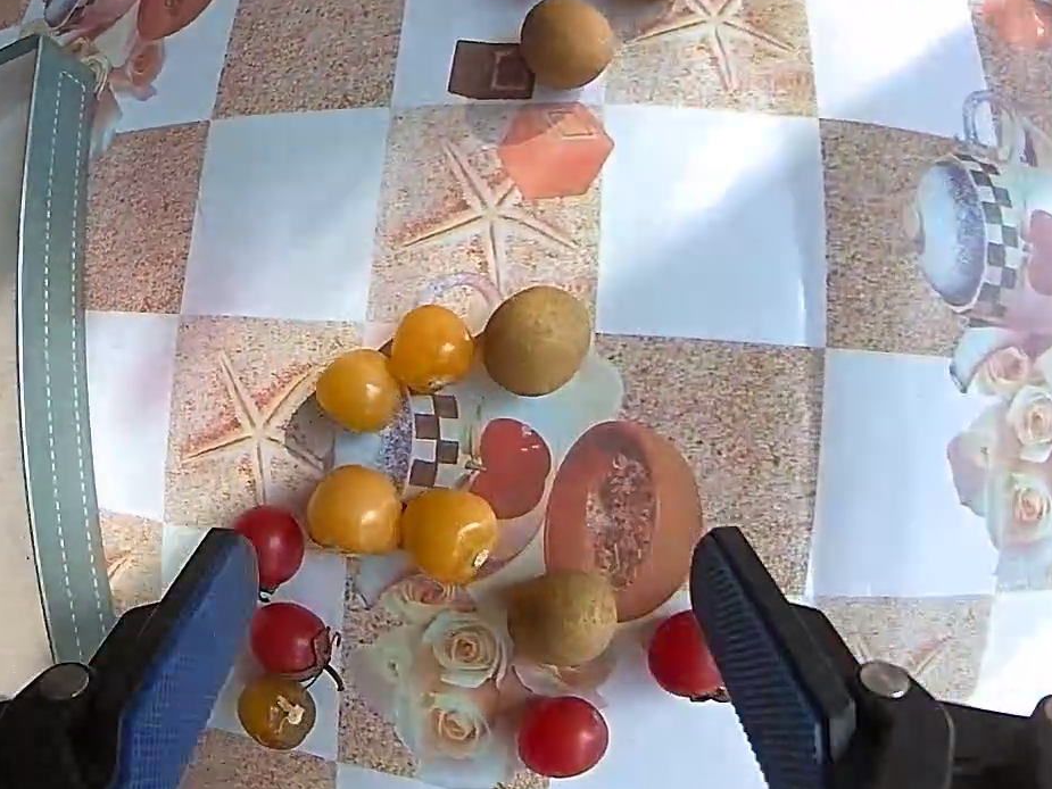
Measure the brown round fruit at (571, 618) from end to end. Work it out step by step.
Real span ≈ 2.6 cm
Endpoints: (509, 629), (616, 611)
Span in pixels = sqrt((616 - 509)^2 + (629 - 611)^2) = 109 px
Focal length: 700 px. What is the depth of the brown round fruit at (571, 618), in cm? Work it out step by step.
Depth = focal length * real span / span in pixels = 700 * 2.6 / 109 = 16.7 cm
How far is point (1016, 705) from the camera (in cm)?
14.3
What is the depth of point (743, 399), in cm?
17.2
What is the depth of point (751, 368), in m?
0.172
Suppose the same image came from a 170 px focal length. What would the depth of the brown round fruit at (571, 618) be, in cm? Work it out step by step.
Depth = focal length * real span / span in pixels = 170 * 2.6 / 109 = 4.1 cm
